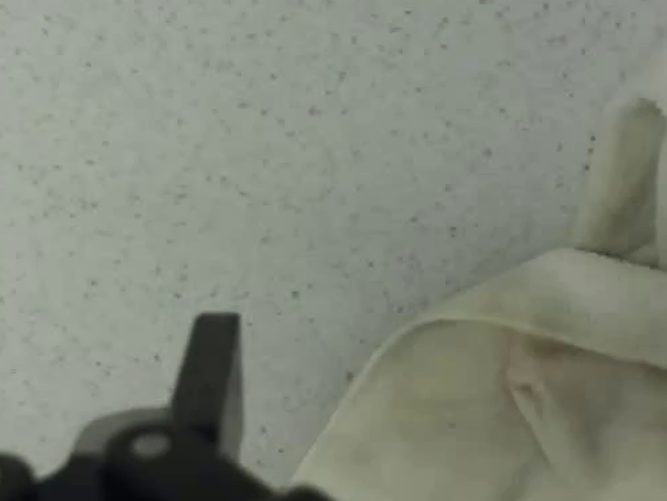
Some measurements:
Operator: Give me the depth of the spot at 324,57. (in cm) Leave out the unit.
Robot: 27.9
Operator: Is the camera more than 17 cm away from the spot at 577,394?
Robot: Yes.
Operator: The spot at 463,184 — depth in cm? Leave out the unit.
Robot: 29.6
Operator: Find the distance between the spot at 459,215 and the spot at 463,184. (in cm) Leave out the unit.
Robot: 1.0
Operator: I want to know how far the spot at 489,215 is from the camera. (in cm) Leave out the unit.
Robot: 30.0
